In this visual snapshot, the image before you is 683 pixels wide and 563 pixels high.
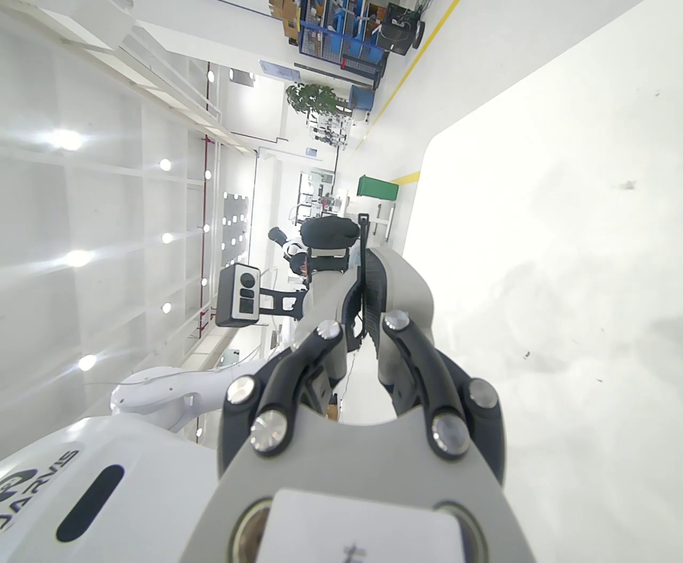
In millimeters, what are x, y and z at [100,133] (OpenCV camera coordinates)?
(-4057, -2012, 3678)

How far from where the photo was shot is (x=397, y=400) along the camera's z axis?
3.32 inches

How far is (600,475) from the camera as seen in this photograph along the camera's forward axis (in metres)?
0.208

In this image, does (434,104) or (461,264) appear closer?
(461,264)

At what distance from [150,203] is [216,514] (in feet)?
20.681

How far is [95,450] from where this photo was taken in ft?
1.024

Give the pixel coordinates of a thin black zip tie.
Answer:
(364, 235)

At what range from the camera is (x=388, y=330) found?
0.086 meters

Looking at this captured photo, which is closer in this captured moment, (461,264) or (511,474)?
(511,474)

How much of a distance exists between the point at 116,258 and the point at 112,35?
10.622 feet

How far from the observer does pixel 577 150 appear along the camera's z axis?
27.1 centimetres

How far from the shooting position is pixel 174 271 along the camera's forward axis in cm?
541.0

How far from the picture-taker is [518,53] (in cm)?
129.8

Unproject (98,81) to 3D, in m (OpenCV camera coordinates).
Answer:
(-3.990, -2.746, 3.569)

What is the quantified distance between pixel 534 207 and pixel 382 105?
451.9cm

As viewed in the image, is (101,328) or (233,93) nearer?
(101,328)

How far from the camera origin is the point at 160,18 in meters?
3.524

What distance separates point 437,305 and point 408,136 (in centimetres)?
273.5
